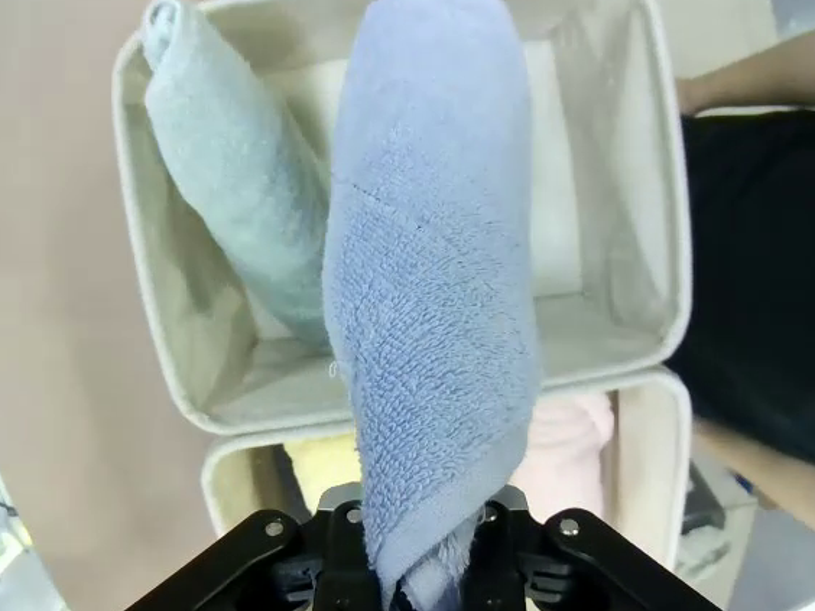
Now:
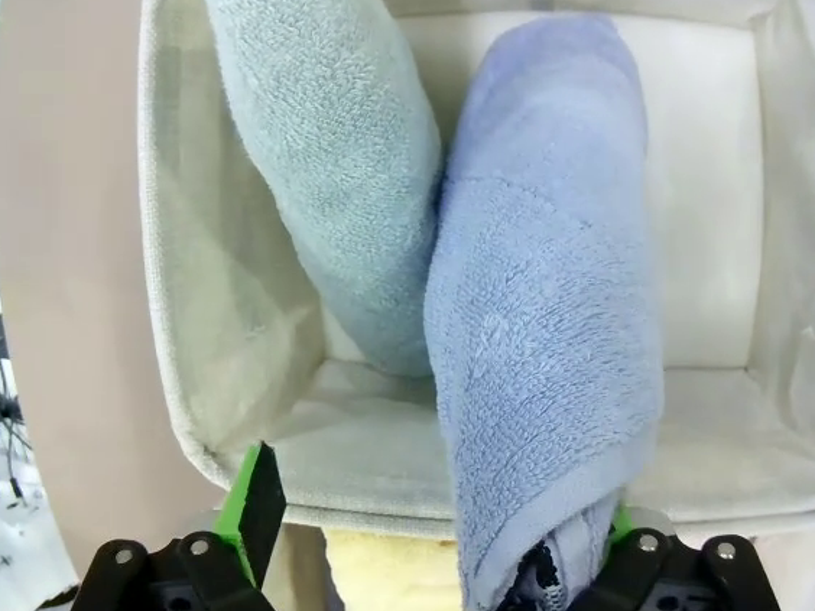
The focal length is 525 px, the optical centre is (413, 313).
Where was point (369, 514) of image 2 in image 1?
[321, 424]
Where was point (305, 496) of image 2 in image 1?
[270, 424]
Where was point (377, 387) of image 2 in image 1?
[303, 353]
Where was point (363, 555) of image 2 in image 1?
[321, 455]
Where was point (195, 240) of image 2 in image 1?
[165, 257]
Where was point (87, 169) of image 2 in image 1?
[28, 221]
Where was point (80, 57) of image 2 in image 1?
[8, 123]
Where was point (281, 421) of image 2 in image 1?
[238, 386]
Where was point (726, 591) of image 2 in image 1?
on the gripper
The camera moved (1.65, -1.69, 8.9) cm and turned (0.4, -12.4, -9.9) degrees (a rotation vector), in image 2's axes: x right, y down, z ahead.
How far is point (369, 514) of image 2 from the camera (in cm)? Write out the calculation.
In image 1: (321, 424)
Lens distortion: too large to triangulate
Depth by eye: about 17.8 cm
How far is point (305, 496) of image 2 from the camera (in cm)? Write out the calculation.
In image 1: (270, 424)
Lens distortion: too large to triangulate
Depth by eye: about 18.1 cm
